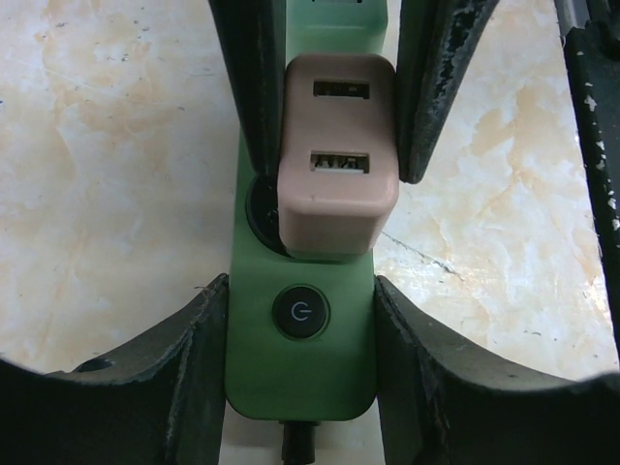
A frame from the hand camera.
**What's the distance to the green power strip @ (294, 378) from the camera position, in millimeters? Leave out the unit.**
119

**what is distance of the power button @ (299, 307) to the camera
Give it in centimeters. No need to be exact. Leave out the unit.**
12

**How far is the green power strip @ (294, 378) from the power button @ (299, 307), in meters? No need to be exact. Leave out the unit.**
0.02

